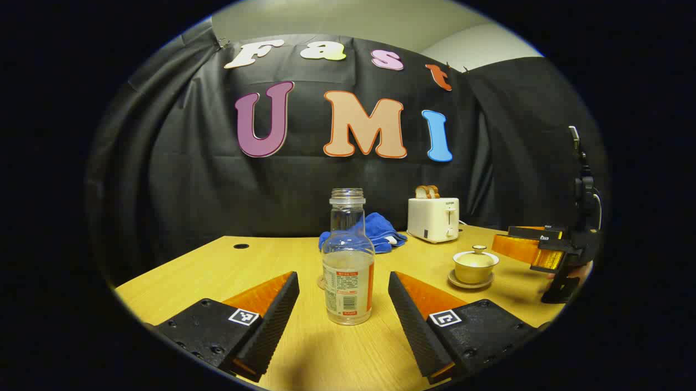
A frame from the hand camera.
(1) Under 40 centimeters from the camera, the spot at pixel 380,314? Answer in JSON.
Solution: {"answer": true}
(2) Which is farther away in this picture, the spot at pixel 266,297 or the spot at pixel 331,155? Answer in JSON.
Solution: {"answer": "spot at pixel 331,155"}
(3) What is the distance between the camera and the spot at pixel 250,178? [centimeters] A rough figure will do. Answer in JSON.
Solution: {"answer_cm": 59}
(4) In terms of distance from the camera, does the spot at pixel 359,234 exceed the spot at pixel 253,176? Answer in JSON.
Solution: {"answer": false}
